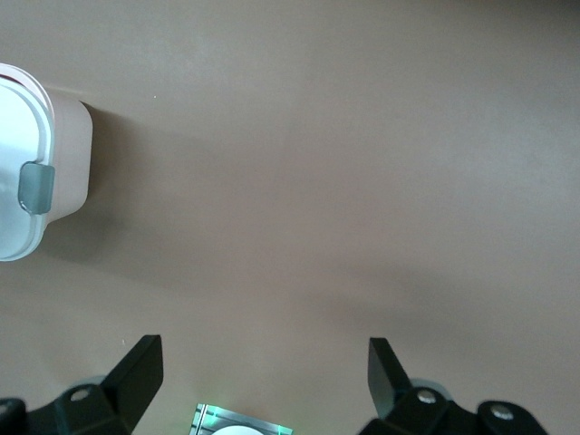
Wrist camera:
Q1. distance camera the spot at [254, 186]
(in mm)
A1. approx. 587 millimeters

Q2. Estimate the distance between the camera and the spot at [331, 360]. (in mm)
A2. approx. 647 millimeters

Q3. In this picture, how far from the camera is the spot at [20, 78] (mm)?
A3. approx. 432 millimeters

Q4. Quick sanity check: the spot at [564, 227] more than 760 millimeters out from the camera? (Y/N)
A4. N

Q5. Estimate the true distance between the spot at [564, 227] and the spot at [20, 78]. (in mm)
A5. approx. 830 millimeters

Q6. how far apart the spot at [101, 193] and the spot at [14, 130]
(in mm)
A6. approx. 180 millimeters

